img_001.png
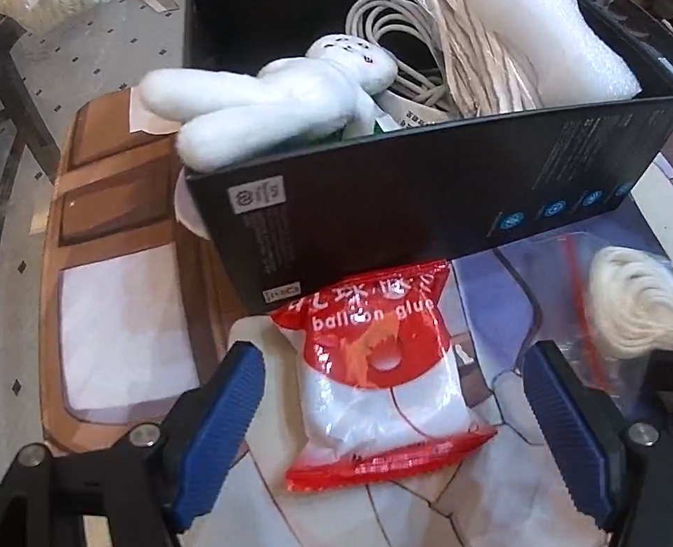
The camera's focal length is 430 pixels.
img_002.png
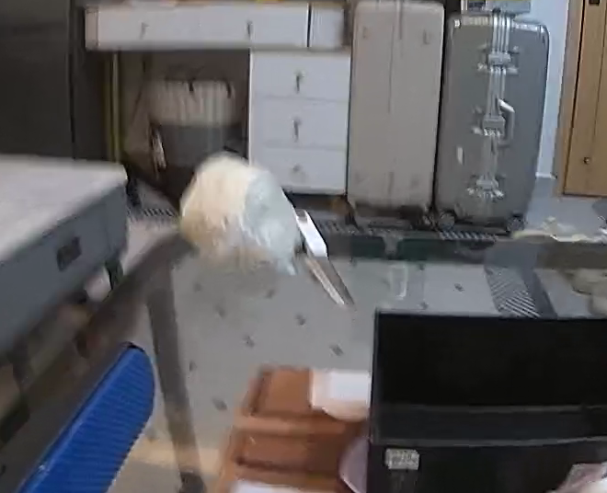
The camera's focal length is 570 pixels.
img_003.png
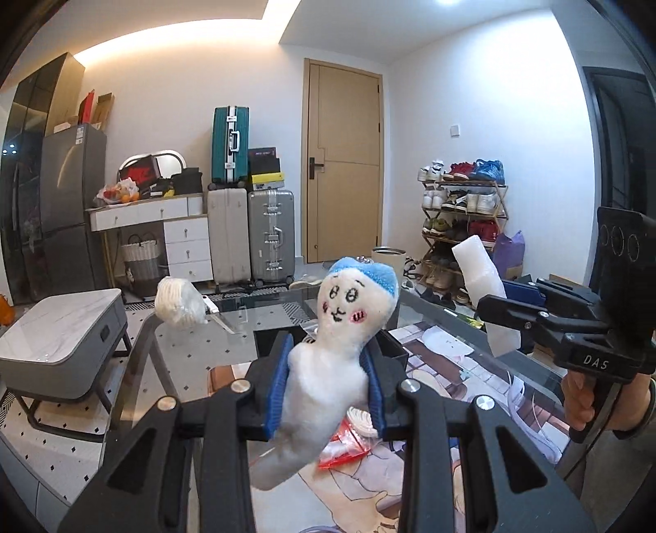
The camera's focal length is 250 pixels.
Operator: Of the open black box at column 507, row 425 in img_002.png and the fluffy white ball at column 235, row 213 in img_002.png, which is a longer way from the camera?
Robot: fluffy white ball
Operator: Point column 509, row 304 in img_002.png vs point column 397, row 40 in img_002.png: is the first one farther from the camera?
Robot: No.
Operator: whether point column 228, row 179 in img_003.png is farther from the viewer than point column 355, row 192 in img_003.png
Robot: No.
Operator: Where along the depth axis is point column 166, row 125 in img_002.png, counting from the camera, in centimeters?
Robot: 202.6
